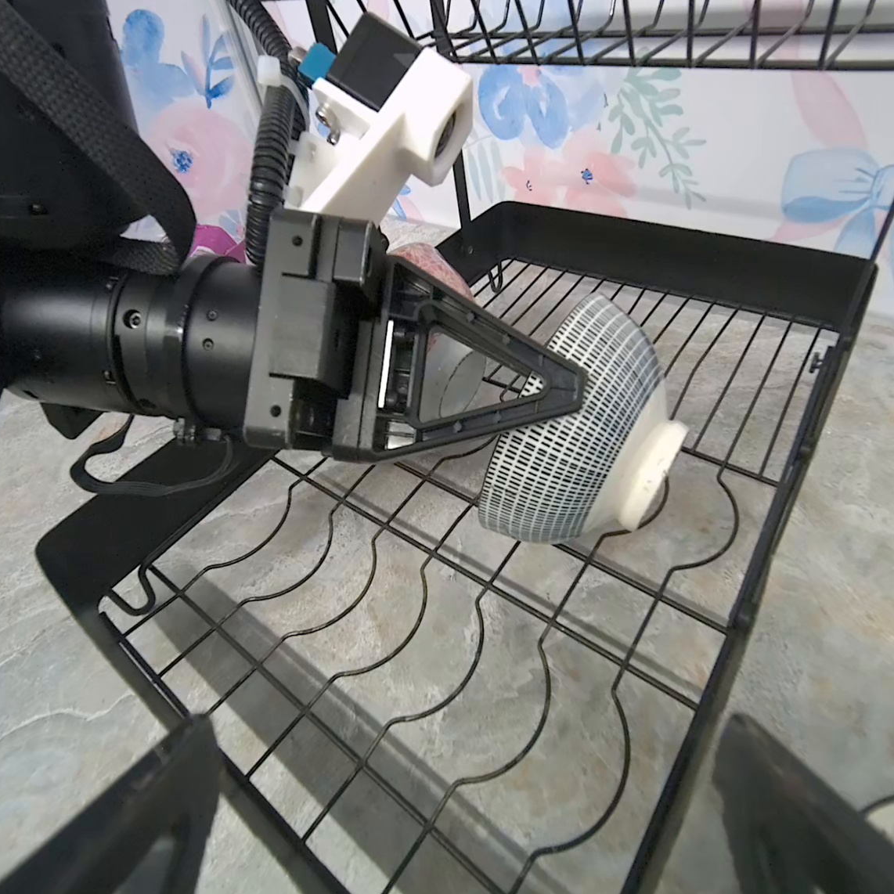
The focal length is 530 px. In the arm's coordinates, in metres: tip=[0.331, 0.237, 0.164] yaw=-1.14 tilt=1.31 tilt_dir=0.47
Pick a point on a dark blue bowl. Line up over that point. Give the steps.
Dark blue bowl: pixel (574, 441)
Spot straight below the gripper: below the picture
Offset right in the picture ≈ 0.033 m
Offset up in the picture ≈ 0.113 m
Picture right, in the arm's axes = (cos(yaw), sin(yaw)) = (cos(-1.14), sin(-1.14)) = (0.418, -0.909)
Picture up, in the arm's axes = (-sin(yaw), cos(yaw)) = (0.909, 0.418)
Move = offset right × picture right + offset up × picture up = 0.033 × (0.418, -0.909) + 0.113 × (0.909, 0.418) = (0.117, 0.017) m
New position = tip + move = (0.331, 0.237) + (0.117, 0.017) = (0.448, 0.254) m
Distance to move = √(0.117² + 0.017²) = 0.118 m
Already lined up (within 0.02 m)? 0.118 ≥ 0.02, so no
